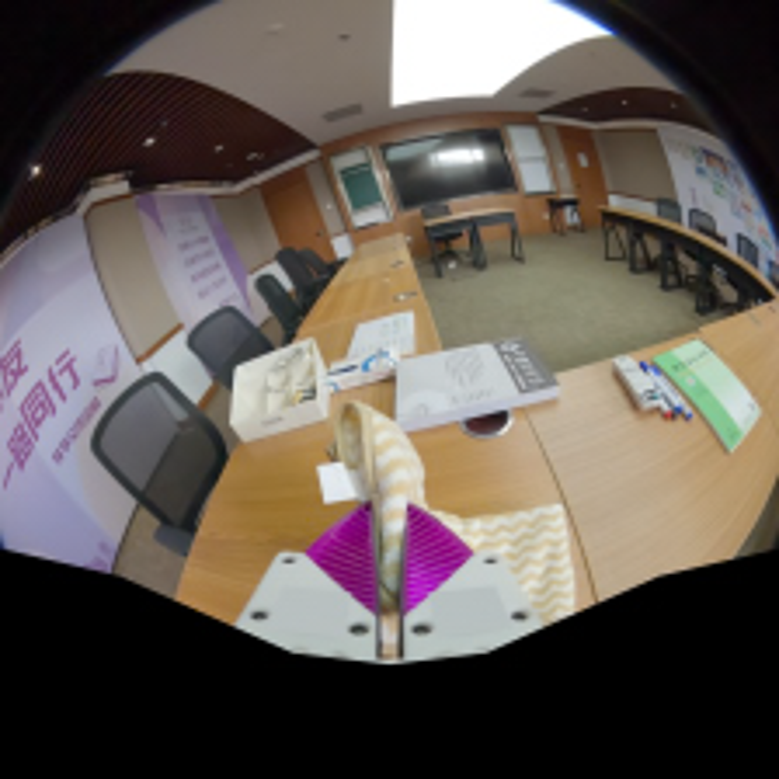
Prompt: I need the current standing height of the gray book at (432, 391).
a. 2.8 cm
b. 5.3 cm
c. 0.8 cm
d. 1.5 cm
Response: a

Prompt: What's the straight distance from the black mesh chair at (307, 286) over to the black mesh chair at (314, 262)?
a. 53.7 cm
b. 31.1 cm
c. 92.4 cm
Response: c

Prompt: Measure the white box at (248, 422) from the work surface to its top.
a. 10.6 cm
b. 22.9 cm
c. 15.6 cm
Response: a

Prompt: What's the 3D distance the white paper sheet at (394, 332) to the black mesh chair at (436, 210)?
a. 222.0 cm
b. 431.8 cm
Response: b

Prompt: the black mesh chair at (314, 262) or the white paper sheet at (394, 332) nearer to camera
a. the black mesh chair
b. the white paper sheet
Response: b

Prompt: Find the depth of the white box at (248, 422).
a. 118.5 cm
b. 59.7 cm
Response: b

